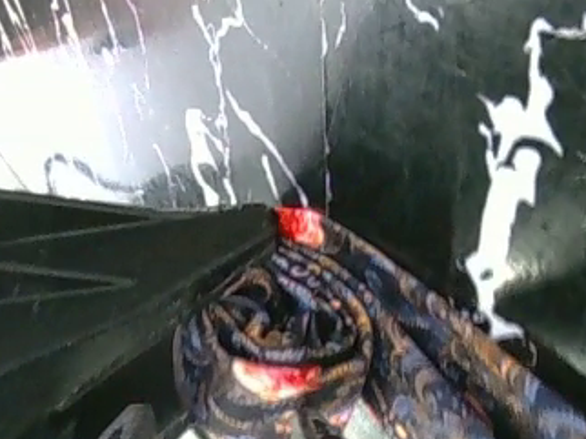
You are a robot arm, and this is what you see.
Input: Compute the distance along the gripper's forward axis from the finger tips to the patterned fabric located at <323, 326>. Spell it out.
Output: Two centimetres
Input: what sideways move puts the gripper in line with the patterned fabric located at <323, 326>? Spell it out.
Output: Two centimetres to the right
